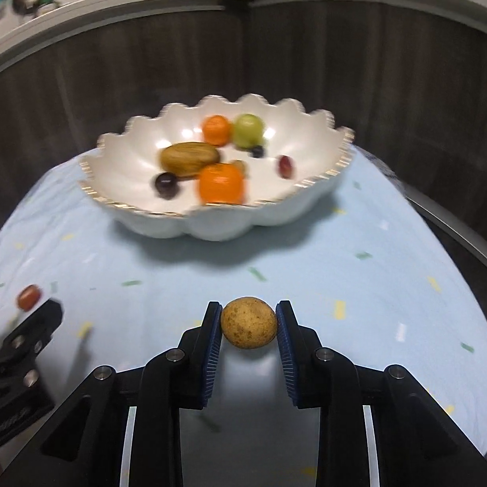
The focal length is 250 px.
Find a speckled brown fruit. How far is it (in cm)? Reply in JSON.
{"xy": [249, 322], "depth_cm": 10.3}
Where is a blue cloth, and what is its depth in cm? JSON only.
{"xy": [384, 273], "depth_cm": 17.7}
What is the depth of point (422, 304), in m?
0.152
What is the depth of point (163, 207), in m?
0.238
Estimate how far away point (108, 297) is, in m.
0.173
